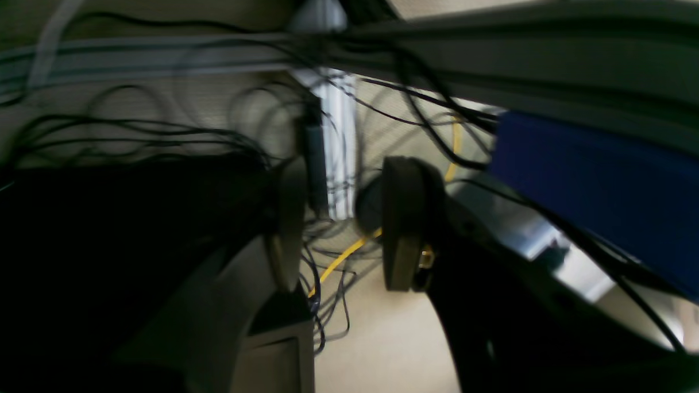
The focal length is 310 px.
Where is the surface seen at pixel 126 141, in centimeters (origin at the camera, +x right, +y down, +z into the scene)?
(-36.5, -9.1, 50.9)

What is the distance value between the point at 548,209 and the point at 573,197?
0.057 feet

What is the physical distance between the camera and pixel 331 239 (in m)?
0.70

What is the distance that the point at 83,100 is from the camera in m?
0.47

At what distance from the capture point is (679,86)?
4.77 inches

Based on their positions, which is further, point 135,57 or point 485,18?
point 135,57

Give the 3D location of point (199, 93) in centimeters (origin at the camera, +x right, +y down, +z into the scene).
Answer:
(-24.8, -17.0, 51.4)

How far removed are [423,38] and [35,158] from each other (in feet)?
1.96

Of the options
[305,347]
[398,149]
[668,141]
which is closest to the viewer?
[668,141]

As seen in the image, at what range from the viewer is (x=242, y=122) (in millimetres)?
554

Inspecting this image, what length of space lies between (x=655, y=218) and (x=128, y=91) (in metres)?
0.62

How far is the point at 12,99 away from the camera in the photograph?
44.3 centimetres

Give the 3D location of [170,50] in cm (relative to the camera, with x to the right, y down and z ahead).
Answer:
(-27.6, -22.5, 48.0)

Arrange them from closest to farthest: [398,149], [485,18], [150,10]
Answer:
[485,18] < [150,10] < [398,149]

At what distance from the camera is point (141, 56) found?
472 mm

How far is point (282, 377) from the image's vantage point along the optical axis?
0.28 m

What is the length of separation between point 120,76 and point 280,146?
10.39 inches

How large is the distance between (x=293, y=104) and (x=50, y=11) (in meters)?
0.35

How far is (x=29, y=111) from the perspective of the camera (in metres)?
0.46

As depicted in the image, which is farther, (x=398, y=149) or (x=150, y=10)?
(x=398, y=149)

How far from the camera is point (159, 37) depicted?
0.47 metres

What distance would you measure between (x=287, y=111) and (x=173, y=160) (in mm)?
216

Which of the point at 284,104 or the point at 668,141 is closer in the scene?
the point at 668,141
